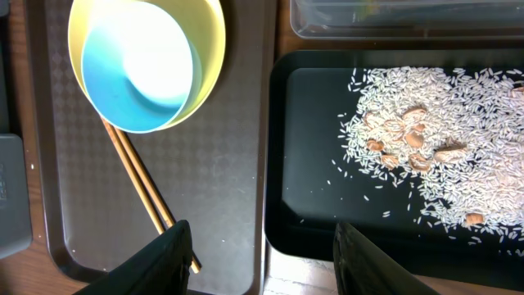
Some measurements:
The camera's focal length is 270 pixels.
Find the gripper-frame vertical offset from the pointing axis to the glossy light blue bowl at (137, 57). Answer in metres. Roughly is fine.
Up by 0.04 metres.
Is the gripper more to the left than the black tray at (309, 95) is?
Yes.
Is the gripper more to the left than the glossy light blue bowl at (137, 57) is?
No.
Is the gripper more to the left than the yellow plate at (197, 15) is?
No.
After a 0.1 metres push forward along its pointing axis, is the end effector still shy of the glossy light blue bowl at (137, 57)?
Yes.
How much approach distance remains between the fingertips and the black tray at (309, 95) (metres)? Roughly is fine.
0.19 metres.
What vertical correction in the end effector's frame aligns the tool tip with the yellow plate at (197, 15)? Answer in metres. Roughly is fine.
Up by 0.08 metres.
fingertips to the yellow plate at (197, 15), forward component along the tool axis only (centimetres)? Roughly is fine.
23 centimetres.
